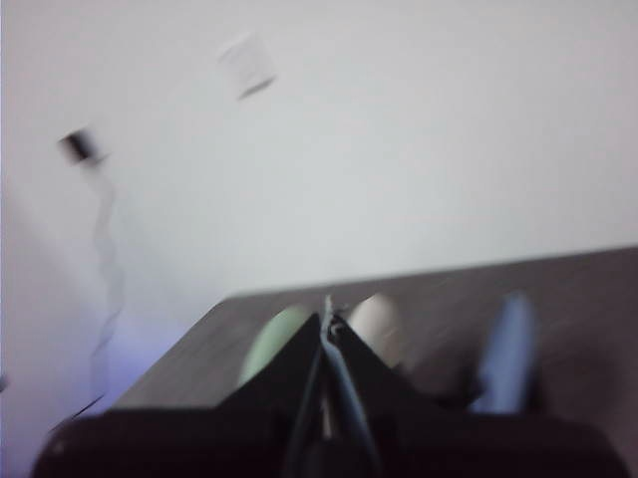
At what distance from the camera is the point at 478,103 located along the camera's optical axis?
0.697 meters

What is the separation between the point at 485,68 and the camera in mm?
666

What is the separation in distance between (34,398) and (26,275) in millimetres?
354

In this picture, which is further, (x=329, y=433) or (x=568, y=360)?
(x=568, y=360)

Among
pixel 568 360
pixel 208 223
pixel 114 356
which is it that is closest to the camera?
pixel 568 360

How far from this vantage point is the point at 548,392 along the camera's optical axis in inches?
21.32

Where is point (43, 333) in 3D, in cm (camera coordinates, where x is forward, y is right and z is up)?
(131.4, -82.5, -27.9)

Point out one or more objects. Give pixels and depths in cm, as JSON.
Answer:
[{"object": "green plate", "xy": [271, 344], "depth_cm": 58.2}]

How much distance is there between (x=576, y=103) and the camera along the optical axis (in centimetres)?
64.2

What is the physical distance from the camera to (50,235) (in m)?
1.374

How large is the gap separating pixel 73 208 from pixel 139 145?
0.366 meters

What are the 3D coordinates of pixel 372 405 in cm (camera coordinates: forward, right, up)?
(8.2, 0.8, -3.1)

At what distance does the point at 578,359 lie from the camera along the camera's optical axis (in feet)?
1.857

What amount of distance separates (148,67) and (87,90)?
20.1cm

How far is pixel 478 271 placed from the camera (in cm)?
83.2

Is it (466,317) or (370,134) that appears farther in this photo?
(370,134)

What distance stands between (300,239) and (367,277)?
17.1cm

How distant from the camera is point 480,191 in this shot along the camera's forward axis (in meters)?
0.776
